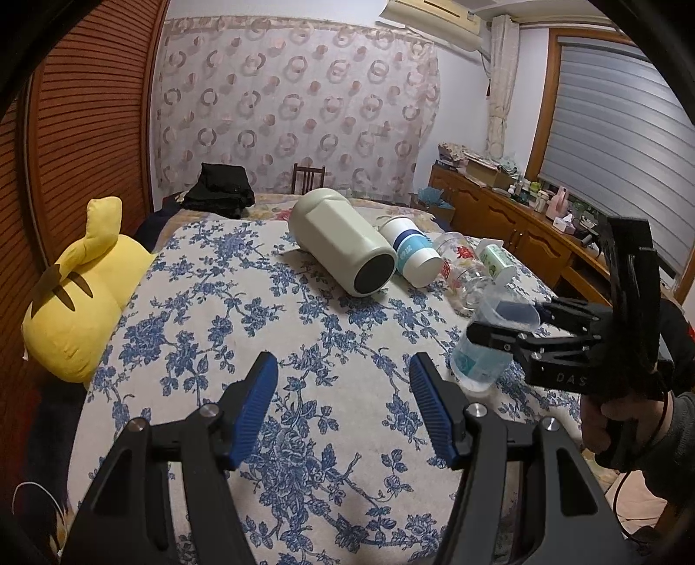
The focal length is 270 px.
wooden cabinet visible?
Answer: Yes
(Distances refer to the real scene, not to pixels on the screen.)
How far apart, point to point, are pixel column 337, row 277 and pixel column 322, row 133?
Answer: 1.936 m
